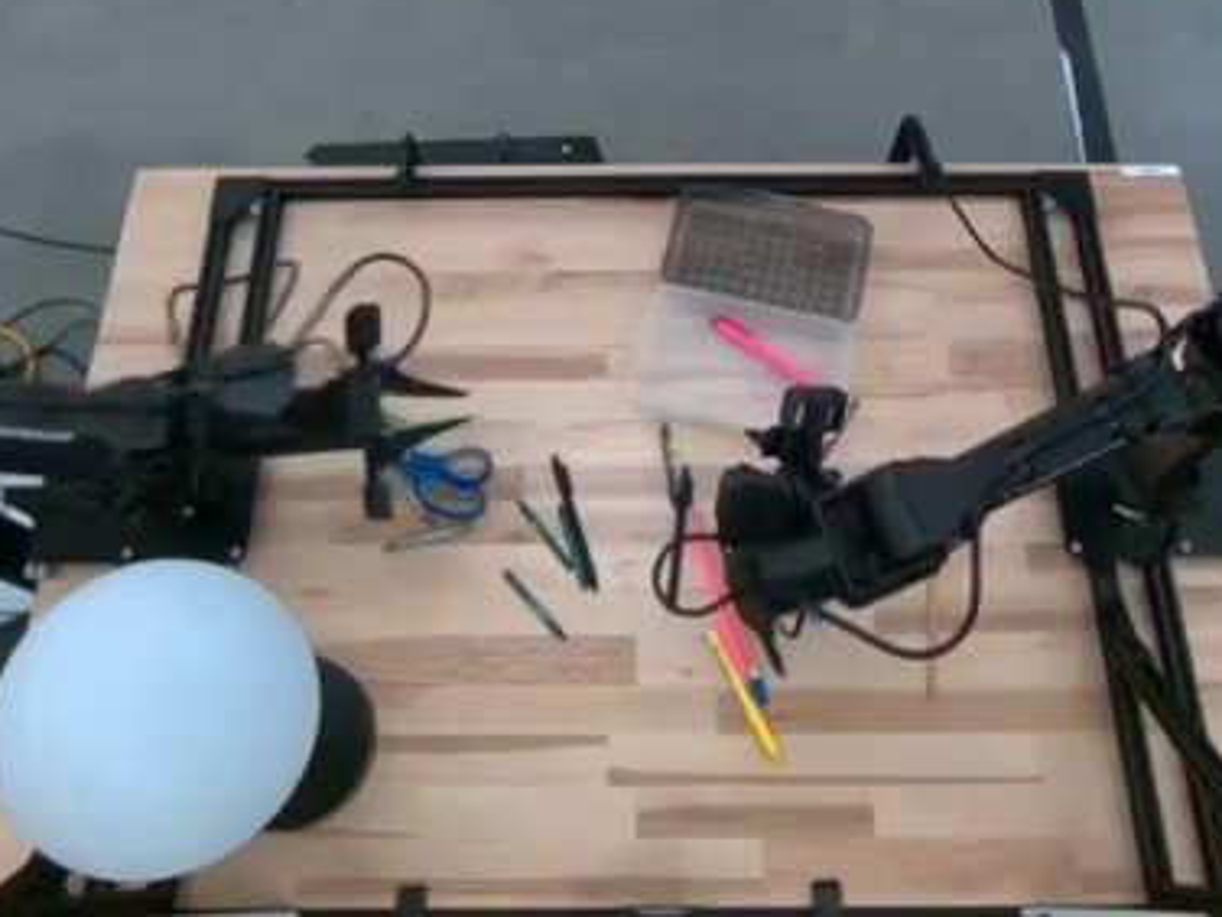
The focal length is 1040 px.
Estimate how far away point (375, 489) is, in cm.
86.3
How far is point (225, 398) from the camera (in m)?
0.769
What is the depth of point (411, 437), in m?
0.889
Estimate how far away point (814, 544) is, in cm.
74.3
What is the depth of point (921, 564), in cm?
70.4
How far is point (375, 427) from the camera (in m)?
0.824
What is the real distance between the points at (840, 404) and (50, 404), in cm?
61.8
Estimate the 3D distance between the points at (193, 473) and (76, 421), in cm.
14.1
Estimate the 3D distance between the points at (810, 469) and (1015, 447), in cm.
20.1
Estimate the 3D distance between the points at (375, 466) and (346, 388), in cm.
10.1
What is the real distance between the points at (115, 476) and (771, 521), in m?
0.556
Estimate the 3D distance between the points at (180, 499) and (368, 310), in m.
0.244
